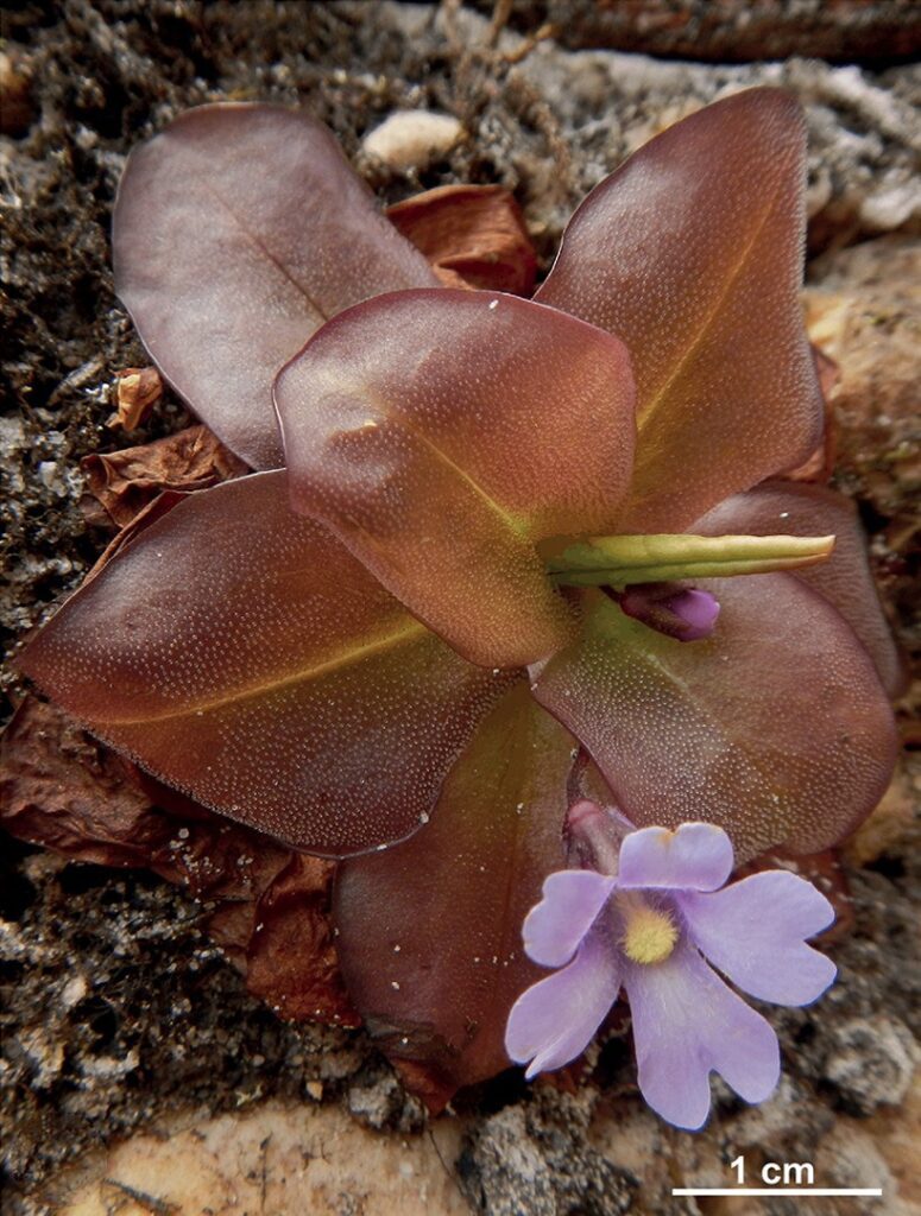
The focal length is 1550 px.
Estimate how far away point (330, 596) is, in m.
0.08
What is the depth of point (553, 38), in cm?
9.8
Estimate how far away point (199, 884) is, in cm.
8.0
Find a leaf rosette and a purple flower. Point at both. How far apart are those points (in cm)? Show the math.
Leaf rosette: pixel (473, 542), depth ~ 7.5 cm
Purple flower: pixel (668, 960), depth ~ 7.0 cm
Gap across the image ~ 2.1 cm
Depth gap = 7.5 - 7.0 = 0.5 cm
Total distance = sqrt(gap across the image**2 + depth gap**2) = sqrt(2.1**2 + 0.5**2) = 2.2 cm
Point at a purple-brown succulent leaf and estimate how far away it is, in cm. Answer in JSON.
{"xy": [264, 672], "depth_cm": 7.6}
